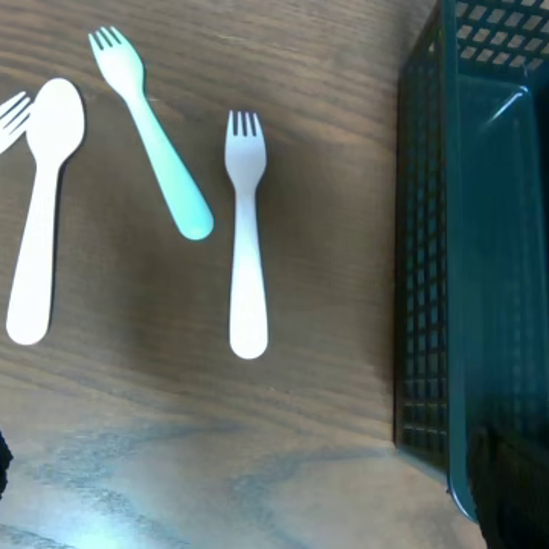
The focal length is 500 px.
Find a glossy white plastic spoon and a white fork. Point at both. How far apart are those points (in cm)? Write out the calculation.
Glossy white plastic spoon: at (55, 127), depth ≈ 30.3 cm
White fork: at (246, 154), depth ≈ 31.5 cm
Gap in the image plane ≈ 11.8 cm
Depth gap = 31.5 − 30.3 = 1.2 cm
Straight-line distance = √(gap in the image plane² + depth gap²) = √(11.8² + 1.2²) = 11.9 cm
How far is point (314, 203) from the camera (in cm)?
31.6
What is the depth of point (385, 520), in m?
0.276
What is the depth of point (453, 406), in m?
0.214
